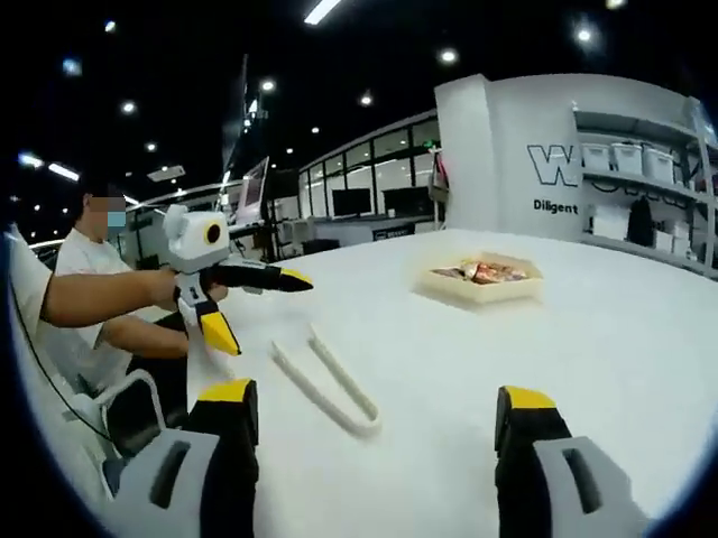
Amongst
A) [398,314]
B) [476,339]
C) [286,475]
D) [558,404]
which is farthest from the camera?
[398,314]

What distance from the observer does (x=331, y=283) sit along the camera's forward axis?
447 millimetres

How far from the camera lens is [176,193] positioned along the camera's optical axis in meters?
3.690

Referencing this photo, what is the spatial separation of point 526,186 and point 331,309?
2.701 meters

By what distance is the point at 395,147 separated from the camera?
3792 mm

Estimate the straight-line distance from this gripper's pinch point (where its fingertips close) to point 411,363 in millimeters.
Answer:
79

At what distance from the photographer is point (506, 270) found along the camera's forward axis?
351mm

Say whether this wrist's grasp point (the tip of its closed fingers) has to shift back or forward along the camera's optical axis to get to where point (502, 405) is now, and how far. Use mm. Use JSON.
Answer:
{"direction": "back", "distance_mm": 41}

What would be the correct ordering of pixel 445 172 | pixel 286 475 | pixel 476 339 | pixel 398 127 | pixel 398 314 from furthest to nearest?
1. pixel 398 127
2. pixel 445 172
3. pixel 398 314
4. pixel 476 339
5. pixel 286 475

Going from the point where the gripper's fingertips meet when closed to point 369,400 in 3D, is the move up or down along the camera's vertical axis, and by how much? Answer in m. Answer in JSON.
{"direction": "down", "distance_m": 0.030}

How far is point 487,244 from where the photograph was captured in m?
0.729

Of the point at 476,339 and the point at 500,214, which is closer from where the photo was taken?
the point at 476,339

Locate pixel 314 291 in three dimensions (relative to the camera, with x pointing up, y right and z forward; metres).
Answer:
(-0.019, -0.100, 0.406)

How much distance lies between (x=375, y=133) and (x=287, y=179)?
2.430m

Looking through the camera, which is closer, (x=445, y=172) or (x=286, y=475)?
(x=286, y=475)

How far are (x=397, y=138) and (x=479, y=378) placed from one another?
14.491 feet

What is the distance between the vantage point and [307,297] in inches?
14.98

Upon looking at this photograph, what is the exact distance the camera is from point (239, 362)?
0.208 m

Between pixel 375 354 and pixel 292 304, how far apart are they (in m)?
0.192

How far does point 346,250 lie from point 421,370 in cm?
62.0

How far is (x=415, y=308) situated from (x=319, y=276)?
0.836 ft

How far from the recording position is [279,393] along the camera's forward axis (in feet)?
0.554

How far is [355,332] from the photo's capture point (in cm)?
26.3

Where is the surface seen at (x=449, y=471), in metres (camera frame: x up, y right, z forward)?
(-0.106, 0.043, 0.095)

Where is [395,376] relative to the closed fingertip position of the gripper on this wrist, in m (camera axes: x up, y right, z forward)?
(-0.024, 0.008, 0.059)

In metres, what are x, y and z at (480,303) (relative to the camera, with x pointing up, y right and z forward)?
(-0.030, 0.148, 0.300)
